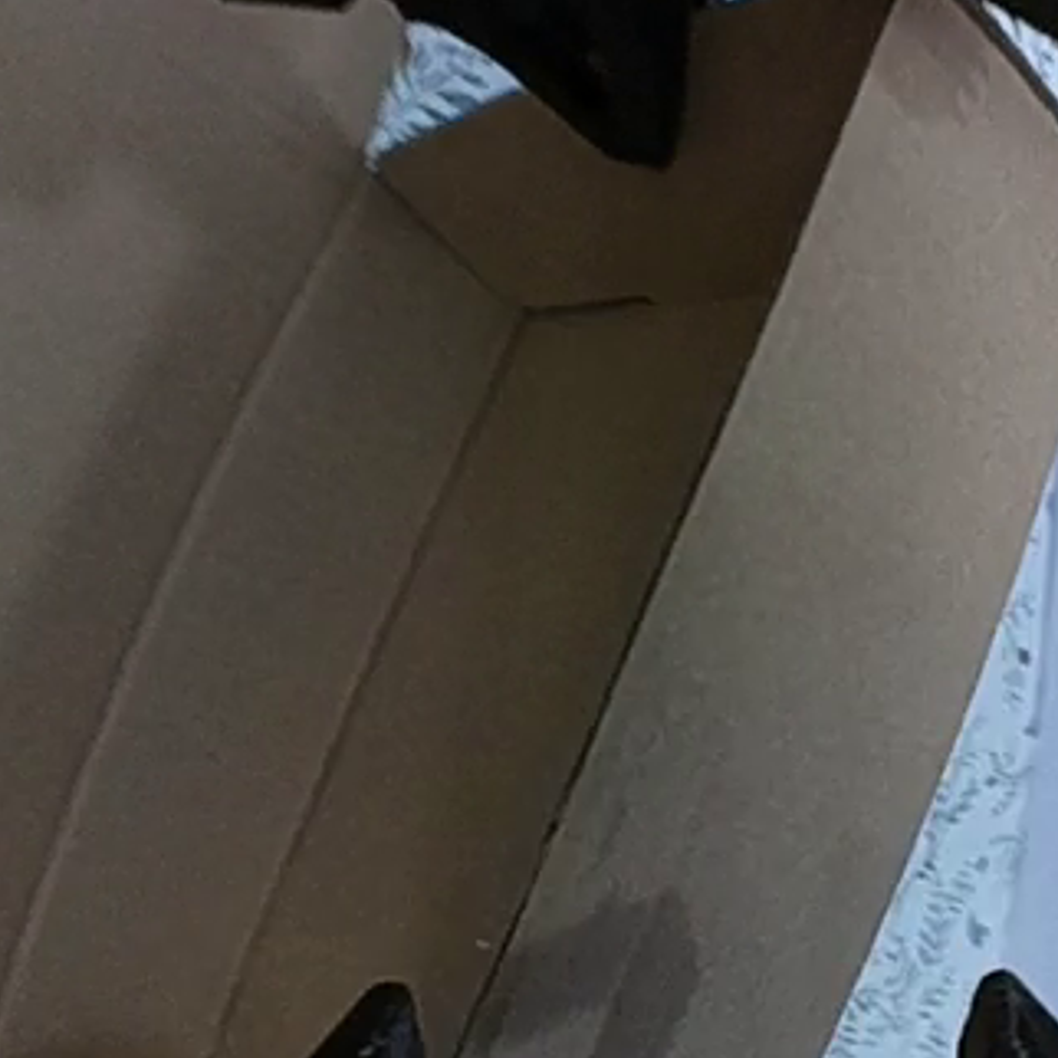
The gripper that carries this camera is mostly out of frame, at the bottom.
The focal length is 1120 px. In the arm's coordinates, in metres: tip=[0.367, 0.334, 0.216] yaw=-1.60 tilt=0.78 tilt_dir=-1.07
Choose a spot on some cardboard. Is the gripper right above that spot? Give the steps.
Cardboard: pixel (225, 576)
Spot straight below the gripper: (528, 932)
Gap right in the image ~ 0.020 m (measured parallel to the ground, though from here the point appears left of the landing spot)
Gap up in the image ~ 0.017 m
Image right, in the arm's axes = (cos(yaw), sin(yaw)) = (cos(-1.60), sin(-1.60)) = (-0.029, -1.000)
Image up, in the arm's axes = (-sin(yaw), cos(yaw)) = (1.000, -0.029)
Move = gap right * image right + gap up * image up = 0.020 * (-0.029, -1.000) + 0.017 * (1.000, -0.029) = (0.016, -0.020) m
Target = tip + move = (0.367, 0.334) + (0.016, -0.020) = (0.383, 0.314) m
Distance to move = sqrt(0.016**2 + (-0.020)**2) = 0.026 m
Lined up (within 0.02 m)? 0.026 >= 0.02, so no
